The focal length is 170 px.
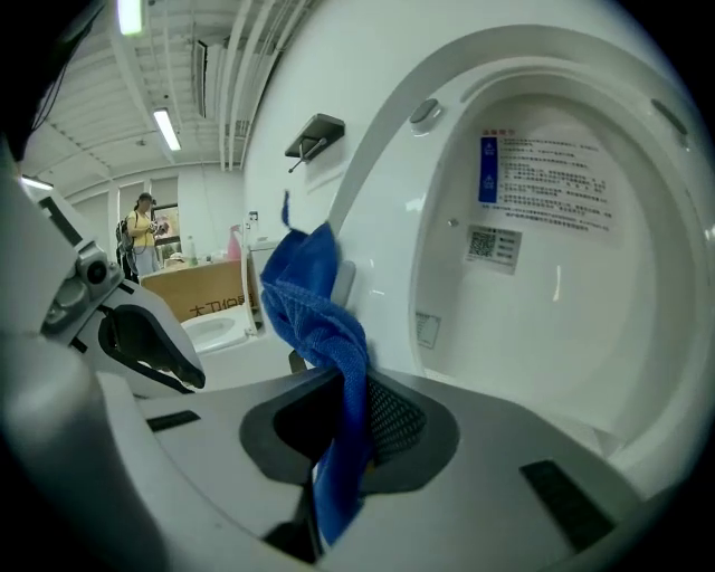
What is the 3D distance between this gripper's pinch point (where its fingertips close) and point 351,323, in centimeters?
2.8

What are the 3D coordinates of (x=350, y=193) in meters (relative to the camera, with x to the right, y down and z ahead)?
(-0.006, -0.099, 0.172)

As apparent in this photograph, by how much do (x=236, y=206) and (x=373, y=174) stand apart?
4488 millimetres

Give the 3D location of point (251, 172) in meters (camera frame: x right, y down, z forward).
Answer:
(-1.553, -1.673, 2.016)

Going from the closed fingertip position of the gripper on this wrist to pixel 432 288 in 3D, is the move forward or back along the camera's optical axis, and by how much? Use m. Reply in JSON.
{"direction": "forward", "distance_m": 0.063}

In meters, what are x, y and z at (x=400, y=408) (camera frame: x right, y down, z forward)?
(0.021, 0.057, 0.066)

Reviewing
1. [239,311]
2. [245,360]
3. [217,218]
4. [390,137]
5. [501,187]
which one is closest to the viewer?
[501,187]

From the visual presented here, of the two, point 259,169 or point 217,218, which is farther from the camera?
point 217,218

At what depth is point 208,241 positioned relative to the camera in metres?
3.034

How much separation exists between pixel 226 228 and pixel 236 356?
398.9 cm

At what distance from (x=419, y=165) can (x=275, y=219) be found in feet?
4.246

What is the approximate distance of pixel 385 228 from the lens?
0.417 ft

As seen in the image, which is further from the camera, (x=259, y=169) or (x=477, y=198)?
(x=259, y=169)

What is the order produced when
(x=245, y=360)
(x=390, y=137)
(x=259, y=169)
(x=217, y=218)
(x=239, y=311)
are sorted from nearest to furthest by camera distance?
1. (x=390, y=137)
2. (x=245, y=360)
3. (x=239, y=311)
4. (x=259, y=169)
5. (x=217, y=218)

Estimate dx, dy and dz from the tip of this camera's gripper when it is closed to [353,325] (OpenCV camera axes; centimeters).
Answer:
(0.5, -2.6, 0.1)

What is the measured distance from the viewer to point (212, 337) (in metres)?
0.632

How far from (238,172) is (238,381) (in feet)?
15.197

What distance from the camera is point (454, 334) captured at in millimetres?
153

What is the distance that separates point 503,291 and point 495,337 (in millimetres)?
44

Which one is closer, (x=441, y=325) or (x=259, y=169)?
(x=441, y=325)

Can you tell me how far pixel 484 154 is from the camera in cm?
12.4

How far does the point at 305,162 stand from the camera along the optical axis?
2.106 feet

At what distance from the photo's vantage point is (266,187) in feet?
4.271

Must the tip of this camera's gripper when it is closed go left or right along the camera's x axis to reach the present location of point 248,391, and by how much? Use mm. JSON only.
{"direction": "left", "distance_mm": 40}

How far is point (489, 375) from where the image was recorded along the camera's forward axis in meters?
0.125

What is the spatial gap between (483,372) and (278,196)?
1299 millimetres

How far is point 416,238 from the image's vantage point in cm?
10.9
